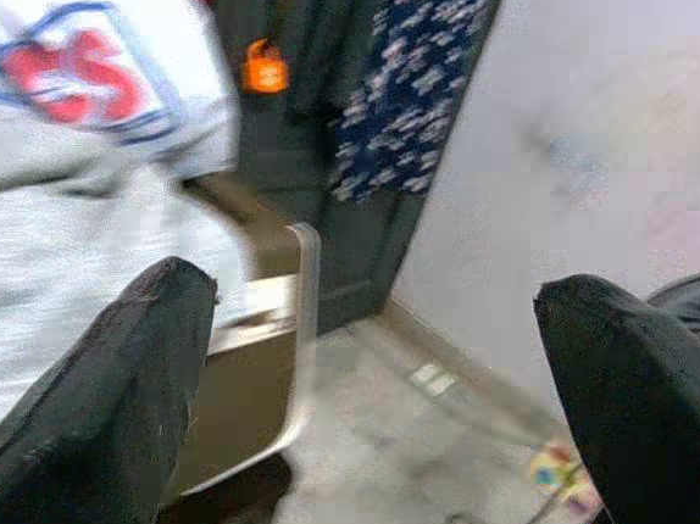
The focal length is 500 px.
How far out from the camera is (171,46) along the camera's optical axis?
385mm

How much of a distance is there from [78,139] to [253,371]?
0.202 m

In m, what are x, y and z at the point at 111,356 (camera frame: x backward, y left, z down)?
(-0.063, 0.031, 0.012)

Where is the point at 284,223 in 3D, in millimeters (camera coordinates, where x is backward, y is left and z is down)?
(-417, 55, -32)

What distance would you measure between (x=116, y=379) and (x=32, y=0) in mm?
350

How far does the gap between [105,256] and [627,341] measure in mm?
245

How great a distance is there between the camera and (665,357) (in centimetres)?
6.8

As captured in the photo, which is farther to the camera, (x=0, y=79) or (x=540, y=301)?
(x=0, y=79)

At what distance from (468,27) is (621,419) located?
109.9 cm

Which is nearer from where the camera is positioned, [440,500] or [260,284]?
[260,284]

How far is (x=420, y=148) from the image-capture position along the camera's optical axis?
1136mm

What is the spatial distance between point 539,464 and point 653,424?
1.307 meters

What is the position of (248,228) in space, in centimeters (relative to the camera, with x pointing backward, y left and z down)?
(-39.0, 8.0, -2.7)

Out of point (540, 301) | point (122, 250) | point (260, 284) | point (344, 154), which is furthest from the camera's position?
point (344, 154)

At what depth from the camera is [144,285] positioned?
0.266ft

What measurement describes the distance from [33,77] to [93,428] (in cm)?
34.0

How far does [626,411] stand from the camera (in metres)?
0.073

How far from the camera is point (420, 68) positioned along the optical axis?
3.262ft

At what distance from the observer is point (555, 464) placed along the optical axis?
122.7 centimetres

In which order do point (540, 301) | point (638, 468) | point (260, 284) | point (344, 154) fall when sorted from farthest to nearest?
point (344, 154) → point (260, 284) → point (540, 301) → point (638, 468)

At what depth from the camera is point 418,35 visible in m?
0.945

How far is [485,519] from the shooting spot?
1016 mm

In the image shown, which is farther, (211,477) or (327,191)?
(327,191)
